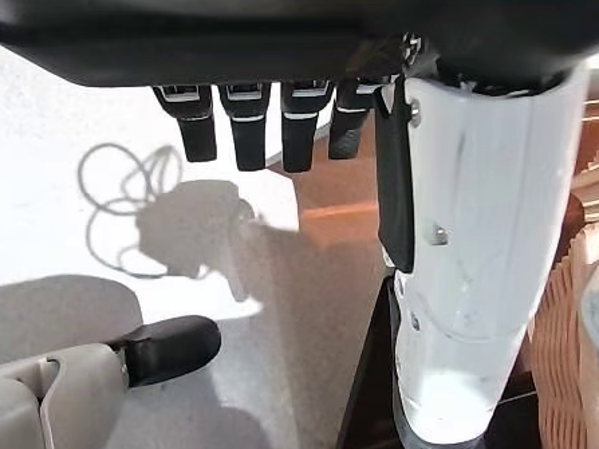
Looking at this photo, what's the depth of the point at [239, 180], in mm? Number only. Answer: 546
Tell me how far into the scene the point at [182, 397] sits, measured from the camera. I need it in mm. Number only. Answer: 484
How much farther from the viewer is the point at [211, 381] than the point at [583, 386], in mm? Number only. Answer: 306
